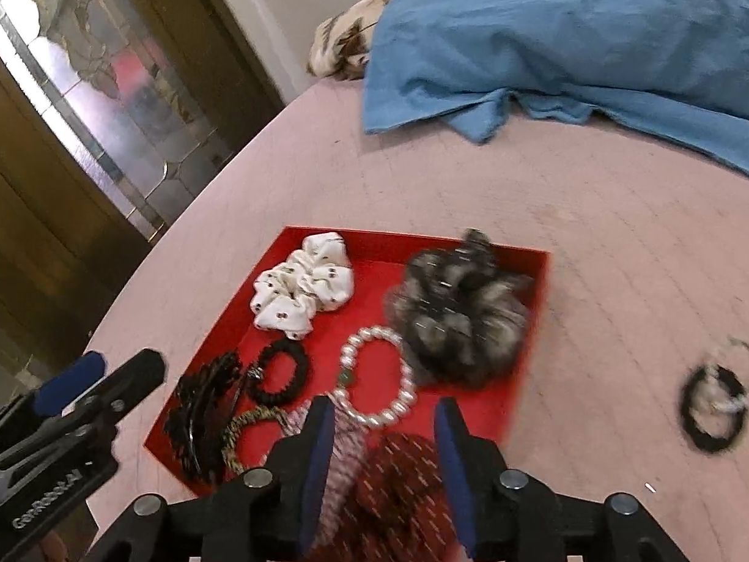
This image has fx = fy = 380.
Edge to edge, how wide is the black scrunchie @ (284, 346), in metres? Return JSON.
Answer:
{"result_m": 0.055}
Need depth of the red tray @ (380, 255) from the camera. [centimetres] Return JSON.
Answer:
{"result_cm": 30.9}
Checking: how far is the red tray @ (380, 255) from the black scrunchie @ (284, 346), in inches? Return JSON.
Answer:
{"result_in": 4.2}
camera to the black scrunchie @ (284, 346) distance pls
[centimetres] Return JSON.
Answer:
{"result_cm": 28.6}
